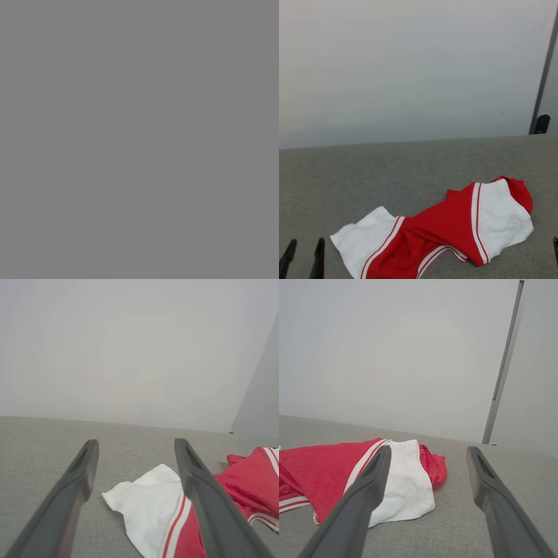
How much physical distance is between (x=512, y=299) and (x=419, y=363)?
1.216ft

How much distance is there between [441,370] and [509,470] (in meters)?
0.429

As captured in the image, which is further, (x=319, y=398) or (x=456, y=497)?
(x=319, y=398)

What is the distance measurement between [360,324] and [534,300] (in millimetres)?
600

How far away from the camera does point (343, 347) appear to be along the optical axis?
71.7 cm

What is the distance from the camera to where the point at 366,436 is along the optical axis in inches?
18.62

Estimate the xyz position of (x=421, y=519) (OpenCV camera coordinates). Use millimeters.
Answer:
(4, 143, 267)

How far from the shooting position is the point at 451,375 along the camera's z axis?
27.84 inches

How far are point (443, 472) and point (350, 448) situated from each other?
6.22 inches

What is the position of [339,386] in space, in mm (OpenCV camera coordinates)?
(-317, -127, 776)

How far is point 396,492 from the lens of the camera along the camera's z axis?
0.269m

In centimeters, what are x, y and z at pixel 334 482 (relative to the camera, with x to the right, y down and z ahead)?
(-11.5, 8.8, 26.3)

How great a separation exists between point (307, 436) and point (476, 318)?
614mm

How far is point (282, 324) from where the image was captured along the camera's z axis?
710 mm

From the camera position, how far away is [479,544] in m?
0.239

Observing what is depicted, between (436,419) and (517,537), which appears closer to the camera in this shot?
(517,537)

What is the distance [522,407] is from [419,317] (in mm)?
522

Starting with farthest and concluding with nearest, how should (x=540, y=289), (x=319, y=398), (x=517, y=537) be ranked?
(x=319, y=398) → (x=540, y=289) → (x=517, y=537)

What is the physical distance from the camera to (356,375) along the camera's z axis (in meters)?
0.752

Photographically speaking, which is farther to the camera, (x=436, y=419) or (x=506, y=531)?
(x=436, y=419)

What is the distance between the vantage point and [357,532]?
0.220 ft

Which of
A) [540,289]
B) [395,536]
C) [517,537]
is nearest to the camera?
[517,537]

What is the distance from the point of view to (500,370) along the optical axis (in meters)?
0.682
